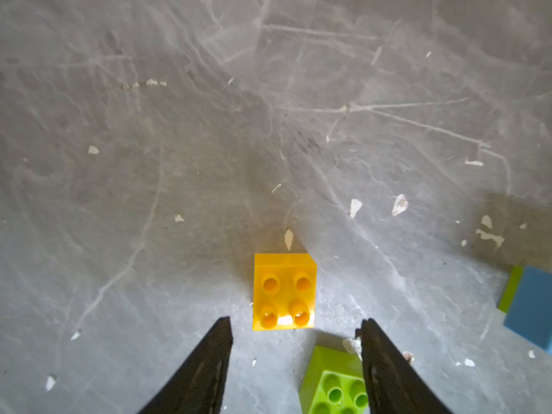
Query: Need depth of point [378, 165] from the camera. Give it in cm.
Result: 13.4
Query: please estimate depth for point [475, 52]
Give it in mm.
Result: 132
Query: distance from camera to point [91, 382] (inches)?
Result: 5.2
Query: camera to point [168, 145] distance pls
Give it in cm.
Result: 12.2
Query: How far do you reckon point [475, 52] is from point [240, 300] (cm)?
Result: 20.0
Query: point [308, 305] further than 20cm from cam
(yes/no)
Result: no
